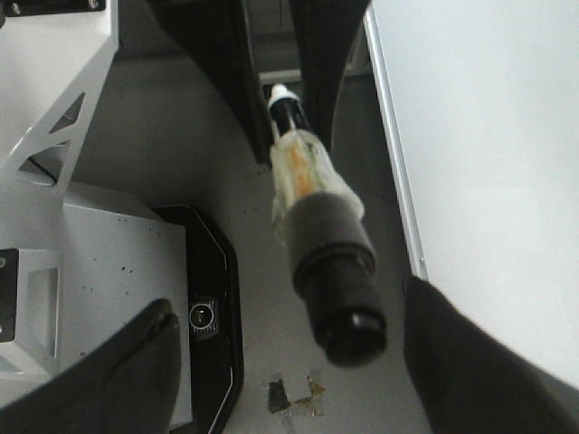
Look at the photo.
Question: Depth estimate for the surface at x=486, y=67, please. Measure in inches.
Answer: ~15.3 inches

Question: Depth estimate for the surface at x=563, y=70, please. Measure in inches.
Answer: ~13.1 inches

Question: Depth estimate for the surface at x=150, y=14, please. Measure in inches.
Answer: ~4.8 inches

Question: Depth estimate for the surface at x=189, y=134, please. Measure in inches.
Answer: ~48.5 inches

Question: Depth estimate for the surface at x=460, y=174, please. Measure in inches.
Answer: ~16.1 inches

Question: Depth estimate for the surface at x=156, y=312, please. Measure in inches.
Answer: ~4.0 inches

